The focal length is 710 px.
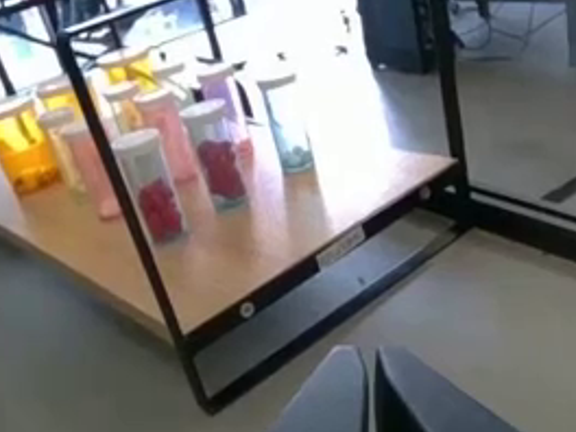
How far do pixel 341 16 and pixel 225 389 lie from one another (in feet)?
11.898

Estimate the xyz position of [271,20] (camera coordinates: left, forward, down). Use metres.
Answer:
(0.077, 3.687, -0.987)

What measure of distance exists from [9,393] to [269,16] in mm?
3463

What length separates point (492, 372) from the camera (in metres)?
0.315

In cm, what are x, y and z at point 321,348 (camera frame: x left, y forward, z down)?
(-1.8, 36.5, 6.9)

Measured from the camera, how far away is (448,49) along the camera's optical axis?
397mm

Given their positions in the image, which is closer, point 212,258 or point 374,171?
point 212,258

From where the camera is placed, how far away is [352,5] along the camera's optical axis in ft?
12.256

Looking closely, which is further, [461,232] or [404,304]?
[461,232]

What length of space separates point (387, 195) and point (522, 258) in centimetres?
8.3

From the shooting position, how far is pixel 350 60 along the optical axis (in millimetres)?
3831

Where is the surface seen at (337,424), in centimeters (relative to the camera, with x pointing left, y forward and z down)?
(-0.5, 7.7, 2.3)

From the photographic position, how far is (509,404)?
29.4 cm

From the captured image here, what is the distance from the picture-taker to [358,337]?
1.192 feet

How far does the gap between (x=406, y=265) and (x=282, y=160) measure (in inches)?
4.46

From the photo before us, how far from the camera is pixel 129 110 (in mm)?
510

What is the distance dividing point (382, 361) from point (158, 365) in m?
0.305

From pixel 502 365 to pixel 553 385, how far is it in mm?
26

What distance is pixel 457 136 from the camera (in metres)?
0.419

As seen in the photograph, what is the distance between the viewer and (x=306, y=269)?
0.357 meters
